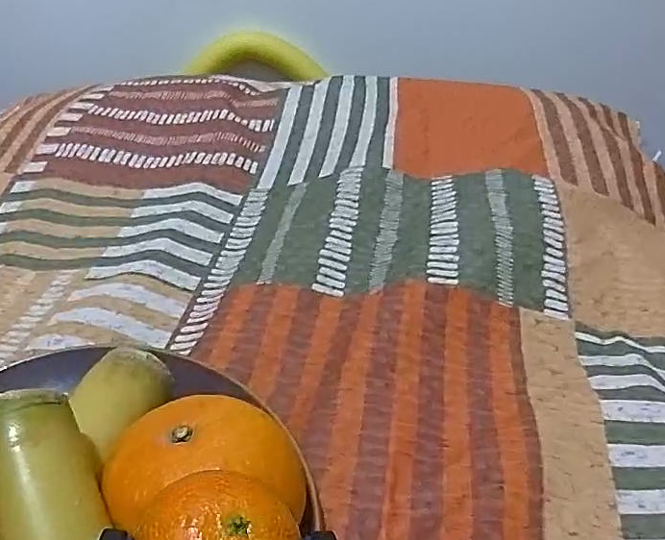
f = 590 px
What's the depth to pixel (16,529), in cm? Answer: 13.7
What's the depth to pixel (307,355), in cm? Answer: 28.3
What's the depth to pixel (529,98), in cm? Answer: 48.6
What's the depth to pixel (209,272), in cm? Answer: 35.4
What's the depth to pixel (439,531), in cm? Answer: 19.6
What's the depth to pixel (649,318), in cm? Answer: 32.1
